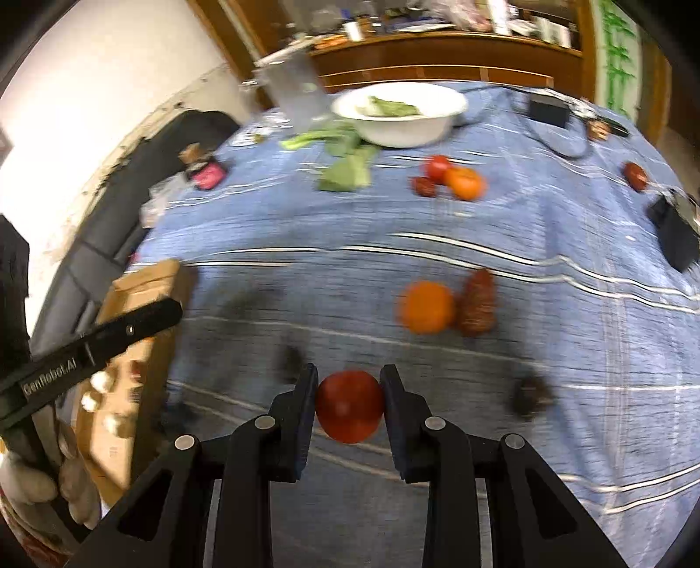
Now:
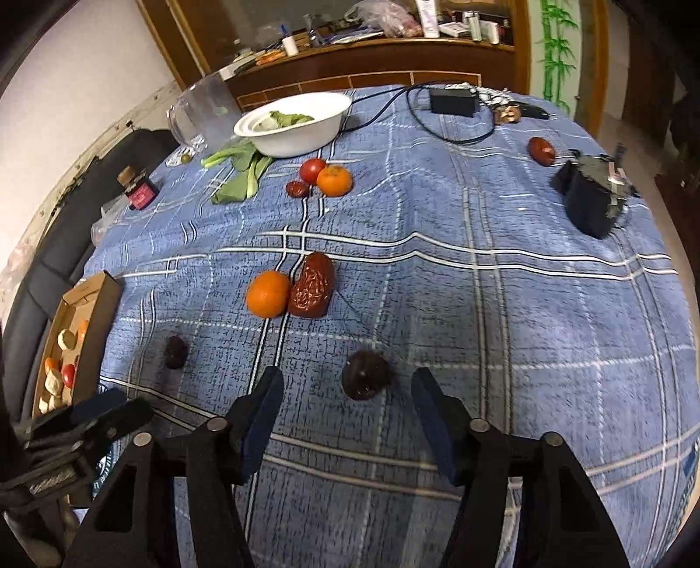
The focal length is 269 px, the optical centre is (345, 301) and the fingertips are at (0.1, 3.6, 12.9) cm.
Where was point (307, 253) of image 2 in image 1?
[454, 262]
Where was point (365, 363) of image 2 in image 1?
[542, 388]
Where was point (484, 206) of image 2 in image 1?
[602, 232]
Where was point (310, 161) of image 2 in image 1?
[435, 158]
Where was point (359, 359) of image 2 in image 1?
[537, 385]
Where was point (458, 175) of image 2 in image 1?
[578, 195]
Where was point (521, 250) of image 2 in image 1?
[632, 280]
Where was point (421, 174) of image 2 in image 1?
[557, 194]
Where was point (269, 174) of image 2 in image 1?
[379, 164]
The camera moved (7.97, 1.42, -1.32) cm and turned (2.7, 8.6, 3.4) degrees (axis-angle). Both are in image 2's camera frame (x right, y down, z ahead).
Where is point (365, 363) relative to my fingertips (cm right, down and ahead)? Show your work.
Match in image 1: (542, 388)
Lens distortion: too large to triangulate
Estimated depth ≈ 13.6 cm
Right of the camera = (x − centre x) × depth / focal length = (365 − 345) × 13.6 / 269 = 1.0 cm
Down from the camera = (y − centre y) × depth / focal length = (363 − 301) × 13.6 / 269 = 3.1 cm
Offset = (right, down, depth) − fingertips = (1.0, 3.1, 13.6) − (0.1, 3.6, 12.9) = (0.9, -0.5, 0.7) cm
Would closing now pinch that exact spot? maybe
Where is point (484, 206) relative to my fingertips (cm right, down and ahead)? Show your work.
Match in image 1: (602, 232)
Lens distortion: too large to triangulate
Estimated depth ≈ 19.4 cm
Right of the camera ≈ 11.7 cm
Down from the camera ≈ -7.9 cm
Offset = (right, down, depth) − fingertips = (11.7, -7.9, 19.4) − (0.1, 3.6, 12.9) = (11.6, -11.5, 6.5) cm
Would closing now pinch that exact spot? no
